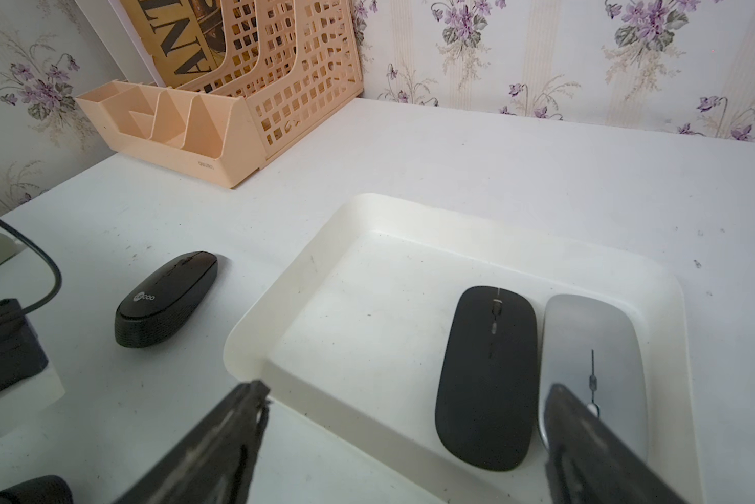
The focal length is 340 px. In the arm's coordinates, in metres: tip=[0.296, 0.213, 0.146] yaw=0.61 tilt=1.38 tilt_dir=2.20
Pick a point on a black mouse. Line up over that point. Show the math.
Black mouse: at (490, 370)
Spot straight below the gripper: below the image
Offset right in the image ≈ 0.046 m
Offset up in the image ≈ 0.071 m
Image right, in the arm's axes = (cos(yaw), sin(yaw)) = (cos(0.61), sin(0.61)) = (0.820, 0.573)
Image up, in the arm's axes = (-sin(yaw), cos(yaw)) = (-0.573, 0.820)
Move = offset right × image right + offset up × image up = 0.046 × (0.820, 0.573) + 0.071 × (-0.573, 0.820) = (-0.003, 0.085) m
New position = tip + move = (0.296, 0.213) + (-0.003, 0.085) = (0.293, 0.298) m
Distance to move = √((-0.003)² + 0.085²) = 0.085 m
Lined up to begin with (within 0.02 m)? 0.085 ≥ 0.02, so no
